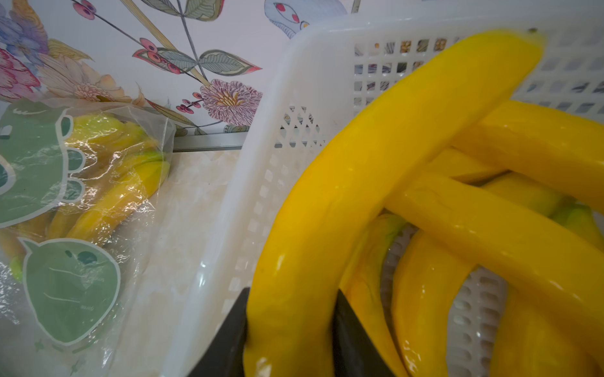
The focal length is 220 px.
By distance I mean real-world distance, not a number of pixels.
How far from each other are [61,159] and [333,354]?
1.011ft

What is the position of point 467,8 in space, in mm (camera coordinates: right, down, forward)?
(99, -101, 129)

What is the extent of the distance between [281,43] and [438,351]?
0.752 ft

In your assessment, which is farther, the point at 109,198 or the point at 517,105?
the point at 109,198

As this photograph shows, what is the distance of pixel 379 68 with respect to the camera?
0.537ft

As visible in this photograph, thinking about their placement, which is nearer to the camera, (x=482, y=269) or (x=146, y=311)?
(x=482, y=269)

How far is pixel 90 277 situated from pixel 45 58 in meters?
0.225

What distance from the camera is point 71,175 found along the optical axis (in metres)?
0.222

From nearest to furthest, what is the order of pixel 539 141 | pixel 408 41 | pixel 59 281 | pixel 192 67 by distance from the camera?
pixel 539 141 < pixel 408 41 < pixel 192 67 < pixel 59 281

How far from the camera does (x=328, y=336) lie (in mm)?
76

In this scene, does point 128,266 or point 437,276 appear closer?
point 437,276

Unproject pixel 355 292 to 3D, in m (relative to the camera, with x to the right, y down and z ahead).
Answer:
(0.035, 0.064, 0.147)

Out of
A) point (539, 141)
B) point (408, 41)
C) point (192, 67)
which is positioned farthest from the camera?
point (192, 67)

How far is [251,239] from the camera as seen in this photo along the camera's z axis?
12.9 cm

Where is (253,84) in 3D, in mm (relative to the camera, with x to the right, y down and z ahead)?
(-51, -102, 224)

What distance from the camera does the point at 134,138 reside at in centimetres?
24.1

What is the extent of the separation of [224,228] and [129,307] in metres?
0.212

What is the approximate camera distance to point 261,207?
13.6cm

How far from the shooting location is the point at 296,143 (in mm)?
160

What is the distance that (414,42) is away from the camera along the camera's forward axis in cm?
14.7

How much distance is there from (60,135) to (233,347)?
0.945 ft

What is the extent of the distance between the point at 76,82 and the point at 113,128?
0.088 meters

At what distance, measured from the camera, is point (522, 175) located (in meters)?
0.141
